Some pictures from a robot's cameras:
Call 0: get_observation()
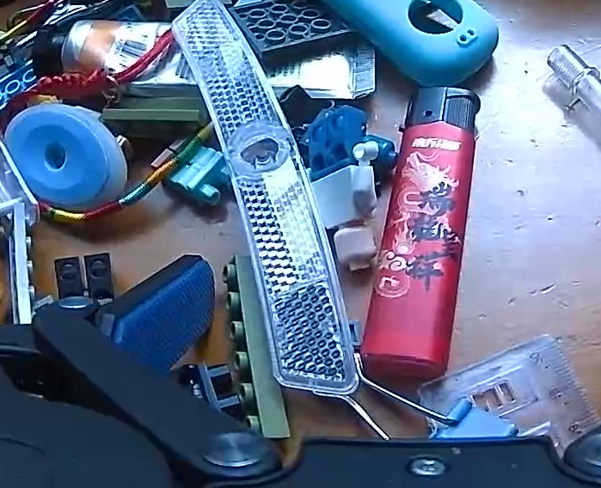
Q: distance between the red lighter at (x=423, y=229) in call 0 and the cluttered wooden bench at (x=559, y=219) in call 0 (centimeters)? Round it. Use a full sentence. The distance of the red lighter at (x=423, y=229) in call 0 from the cluttered wooden bench at (x=559, y=219) in call 0 is about 4 cm.
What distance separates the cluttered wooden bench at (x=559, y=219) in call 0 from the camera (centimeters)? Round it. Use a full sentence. The cluttered wooden bench at (x=559, y=219) in call 0 lies at roughly 16 cm from the camera.
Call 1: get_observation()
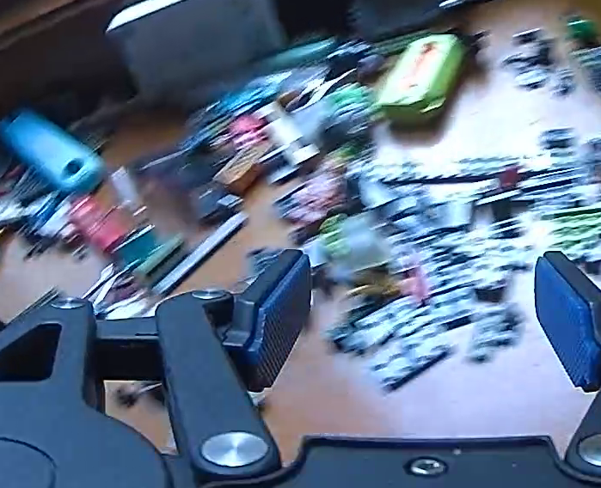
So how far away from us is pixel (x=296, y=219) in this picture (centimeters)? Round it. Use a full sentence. As far as I can tell, pixel (x=296, y=219) is 34 cm from the camera.
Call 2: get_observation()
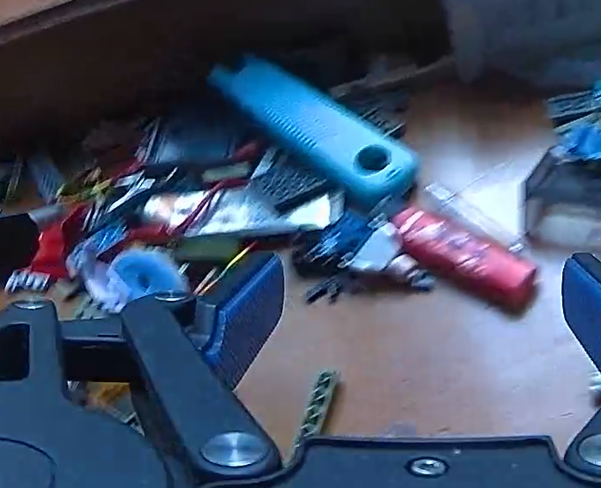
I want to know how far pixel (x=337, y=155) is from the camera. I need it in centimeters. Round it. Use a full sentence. Looking through the camera, pixel (x=337, y=155) is about 31 cm away.
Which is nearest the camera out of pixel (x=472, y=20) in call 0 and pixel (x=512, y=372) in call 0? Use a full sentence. When pixel (x=472, y=20) in call 0 and pixel (x=512, y=372) in call 0 are compared by distance to the camera, the closer is pixel (x=512, y=372) in call 0.
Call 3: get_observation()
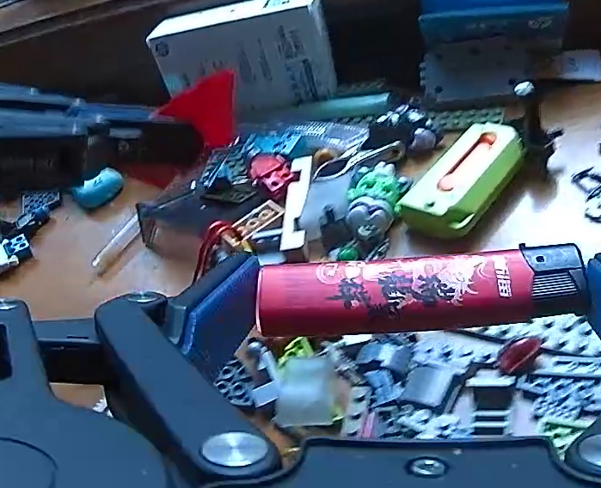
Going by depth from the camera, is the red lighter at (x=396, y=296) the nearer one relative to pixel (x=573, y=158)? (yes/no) yes
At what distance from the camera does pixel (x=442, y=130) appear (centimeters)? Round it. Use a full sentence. In camera coordinates, pixel (x=442, y=130) has a depth of 36 cm.
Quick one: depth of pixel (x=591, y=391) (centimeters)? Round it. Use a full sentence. From the lens, pixel (x=591, y=391) is about 21 cm away.
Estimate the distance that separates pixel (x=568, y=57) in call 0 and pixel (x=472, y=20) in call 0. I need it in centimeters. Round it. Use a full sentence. The direct distance between pixel (x=568, y=57) in call 0 and pixel (x=472, y=20) in call 0 works out to 3 cm.
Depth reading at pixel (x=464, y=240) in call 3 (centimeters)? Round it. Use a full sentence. In camera coordinates, pixel (x=464, y=240) in call 3 has a depth of 30 cm.
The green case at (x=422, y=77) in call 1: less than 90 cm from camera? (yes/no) yes
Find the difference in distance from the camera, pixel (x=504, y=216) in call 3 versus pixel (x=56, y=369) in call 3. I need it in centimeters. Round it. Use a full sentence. Subtracting the depth of pixel (x=56, y=369) in call 3 from that of pixel (x=504, y=216) in call 3 gives 21 cm.
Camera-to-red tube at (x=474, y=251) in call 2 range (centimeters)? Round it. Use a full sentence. The image puts the red tube at (x=474, y=251) in call 2 at a depth of 26 cm.
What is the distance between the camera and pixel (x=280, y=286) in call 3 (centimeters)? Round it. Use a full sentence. The distance between the camera and pixel (x=280, y=286) in call 3 comes out to 14 cm.
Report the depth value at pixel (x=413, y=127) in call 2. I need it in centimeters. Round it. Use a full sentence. Pixel (x=413, y=127) in call 2 sits 34 cm from the camera.
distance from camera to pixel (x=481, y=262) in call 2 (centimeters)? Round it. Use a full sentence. Pixel (x=481, y=262) in call 2 has a depth from the camera of 25 cm.
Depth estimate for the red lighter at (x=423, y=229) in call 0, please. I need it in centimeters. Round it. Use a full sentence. In camera coordinates, the red lighter at (x=423, y=229) in call 0 has a depth of 15 cm.
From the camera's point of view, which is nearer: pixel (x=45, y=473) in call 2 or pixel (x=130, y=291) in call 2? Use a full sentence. For pixel (x=45, y=473) in call 2 versus pixel (x=130, y=291) in call 2, closer to the camera is pixel (x=45, y=473) in call 2.
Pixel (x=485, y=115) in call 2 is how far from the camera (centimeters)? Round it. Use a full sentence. Looking through the camera, pixel (x=485, y=115) in call 2 is about 33 cm away.
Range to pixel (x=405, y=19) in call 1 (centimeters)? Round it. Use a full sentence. The distance between the camera and pixel (x=405, y=19) in call 1 comes out to 44 cm.
